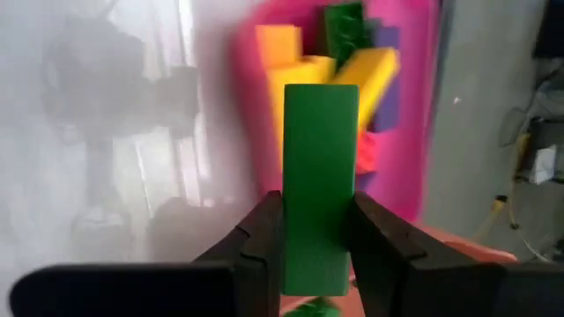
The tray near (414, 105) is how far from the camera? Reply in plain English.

The distance from the camera to the tray near (414, 105) is 21.3 centimetres.

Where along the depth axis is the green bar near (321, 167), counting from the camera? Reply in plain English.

From the viewpoint of this photo, the green bar near (321, 167) is 9.3 centimetres away.

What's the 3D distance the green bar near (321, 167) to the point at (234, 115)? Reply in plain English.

A string stretched from the green bar near (321, 167) to the point at (234, 115) would measure 12.9 centimetres.

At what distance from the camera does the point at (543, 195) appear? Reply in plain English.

The point at (543, 195) sits 283.0 centimetres from the camera.

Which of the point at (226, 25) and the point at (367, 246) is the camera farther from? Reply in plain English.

Of the point at (226, 25) and the point at (367, 246), the one farther from the camera is the point at (226, 25).

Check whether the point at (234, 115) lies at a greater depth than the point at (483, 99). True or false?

False.

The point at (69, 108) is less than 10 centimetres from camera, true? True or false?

False.

